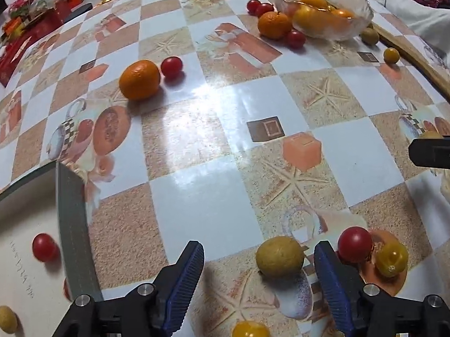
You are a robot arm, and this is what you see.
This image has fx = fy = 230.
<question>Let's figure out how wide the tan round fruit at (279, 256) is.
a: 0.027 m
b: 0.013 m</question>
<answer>a</answer>
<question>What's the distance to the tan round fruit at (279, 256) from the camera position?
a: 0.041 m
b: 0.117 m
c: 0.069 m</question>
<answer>b</answer>
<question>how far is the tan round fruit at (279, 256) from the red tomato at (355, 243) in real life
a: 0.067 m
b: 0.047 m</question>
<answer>b</answer>
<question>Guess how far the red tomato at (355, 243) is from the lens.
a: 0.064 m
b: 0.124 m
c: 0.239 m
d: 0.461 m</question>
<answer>b</answer>
